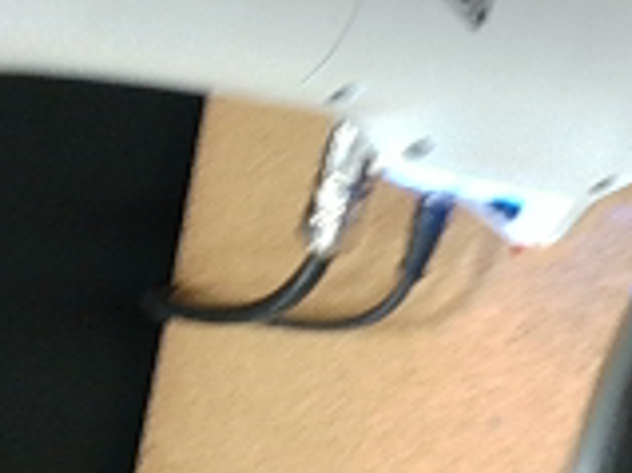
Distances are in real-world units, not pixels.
The segment joining the spot at <506, 21> and the spot at <379, 141> has a length of 0.064 m.
Measured point to point, the spot at <451, 296> and the spot at <49, 343> are 0.280 m apart.
The camera is separated from the spot at <506, 21> by 0.367 m.
